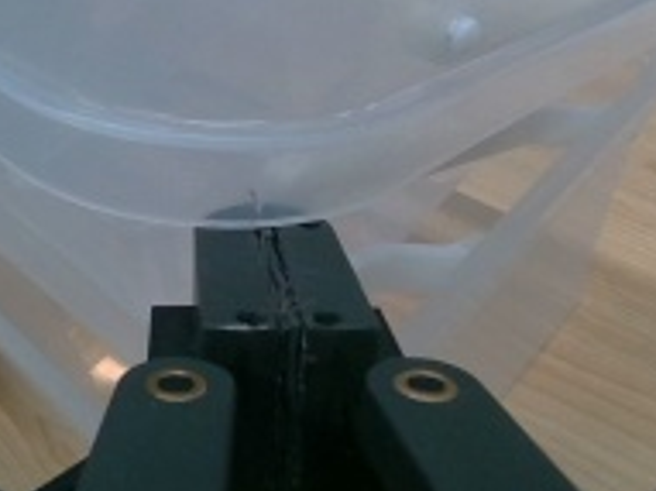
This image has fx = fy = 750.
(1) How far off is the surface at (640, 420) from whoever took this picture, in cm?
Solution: around 24.5 cm
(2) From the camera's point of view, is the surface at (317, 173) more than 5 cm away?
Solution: yep
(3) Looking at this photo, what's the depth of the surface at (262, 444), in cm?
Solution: around 8.5 cm
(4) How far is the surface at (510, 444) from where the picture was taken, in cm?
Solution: around 6.9 cm
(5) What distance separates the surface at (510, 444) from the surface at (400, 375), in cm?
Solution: around 1.3 cm
